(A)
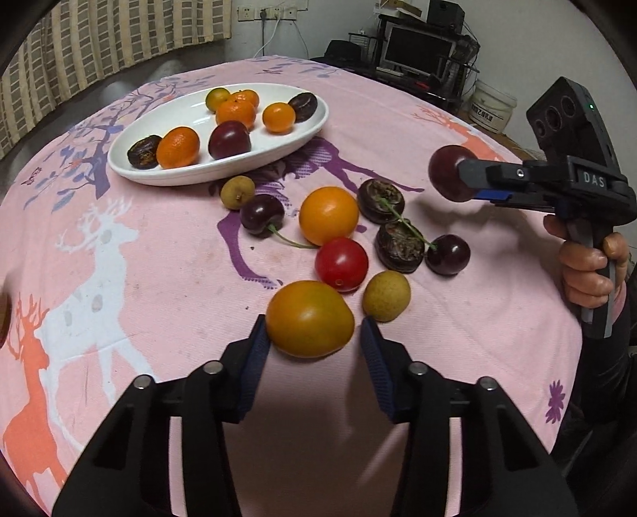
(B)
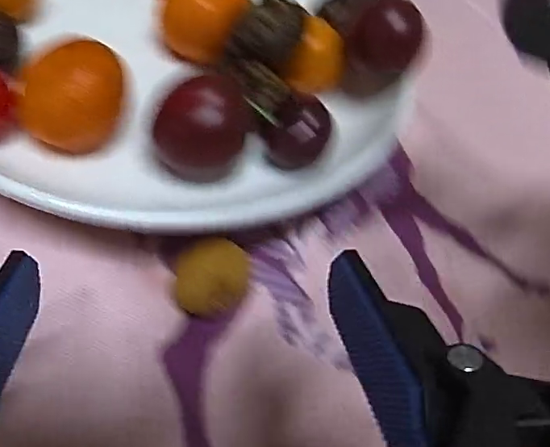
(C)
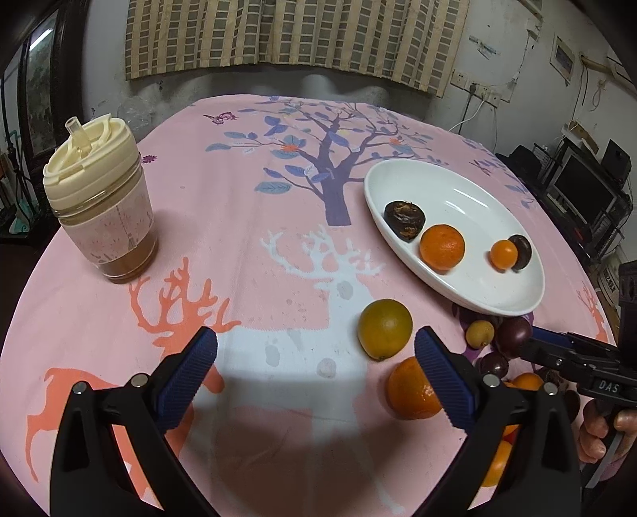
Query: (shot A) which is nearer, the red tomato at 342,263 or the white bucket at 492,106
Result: The red tomato.
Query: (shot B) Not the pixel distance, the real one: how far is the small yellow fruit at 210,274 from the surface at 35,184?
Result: 2.7 inches.
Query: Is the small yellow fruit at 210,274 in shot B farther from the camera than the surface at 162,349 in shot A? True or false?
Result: True.
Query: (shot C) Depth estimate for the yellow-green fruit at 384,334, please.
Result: 5.6 inches.
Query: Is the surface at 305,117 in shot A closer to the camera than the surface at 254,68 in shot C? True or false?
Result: True.
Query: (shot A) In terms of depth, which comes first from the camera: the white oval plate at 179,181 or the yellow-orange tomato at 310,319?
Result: The yellow-orange tomato.
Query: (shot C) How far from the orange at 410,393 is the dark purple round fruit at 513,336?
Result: 4.7 inches.
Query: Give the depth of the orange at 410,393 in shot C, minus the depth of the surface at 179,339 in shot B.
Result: -1.6 inches.
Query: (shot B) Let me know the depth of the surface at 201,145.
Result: 6.6 inches.
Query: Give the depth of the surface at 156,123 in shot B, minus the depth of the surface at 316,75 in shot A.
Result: -9.9 inches.
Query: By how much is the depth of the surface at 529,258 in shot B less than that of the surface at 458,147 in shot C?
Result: 12.4 inches.
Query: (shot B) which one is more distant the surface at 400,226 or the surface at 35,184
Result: The surface at 400,226.
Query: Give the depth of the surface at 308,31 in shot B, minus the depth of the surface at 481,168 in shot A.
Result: 3.8 inches.
